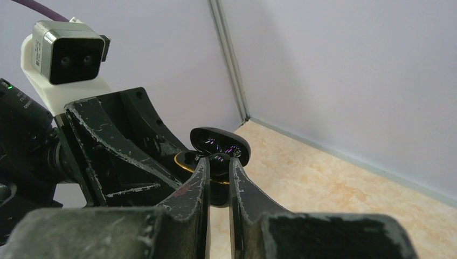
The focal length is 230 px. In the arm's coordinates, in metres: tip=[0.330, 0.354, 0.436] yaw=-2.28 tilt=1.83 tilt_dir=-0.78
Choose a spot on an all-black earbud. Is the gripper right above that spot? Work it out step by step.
All-black earbud: at (219, 158)
Spot straight below the gripper: (222, 163)
Offset right in the image ≈ -0.001 m
Offset up in the image ≈ -0.001 m
Image right, in the arm's axes = (cos(yaw), sin(yaw)) = (cos(-2.28), sin(-2.28)) = (-0.651, -0.759)
Image up, in the arm's axes = (-sin(yaw), cos(yaw)) = (0.759, -0.651)
Move = offset right × image right + offset up × image up = -0.001 × (-0.651, -0.759) + (-0.001) × (0.759, -0.651) = (0.000, 0.001) m
Goal = tip + move = (0.330, 0.354) + (0.000, 0.001) = (0.330, 0.355) m
Distance to move = √(0.000² + 0.001²) = 0.001 m
Lined up (within 0.02 m)? 0.001 < 0.02, so yes
